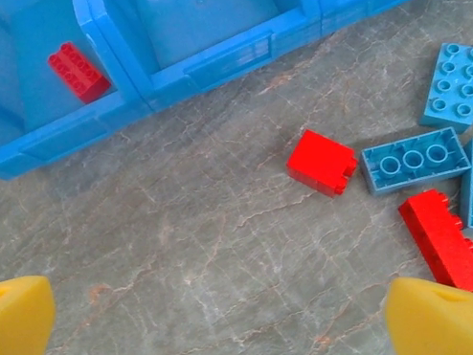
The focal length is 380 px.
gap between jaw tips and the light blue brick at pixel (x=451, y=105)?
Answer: Looks like 257 millimetres.
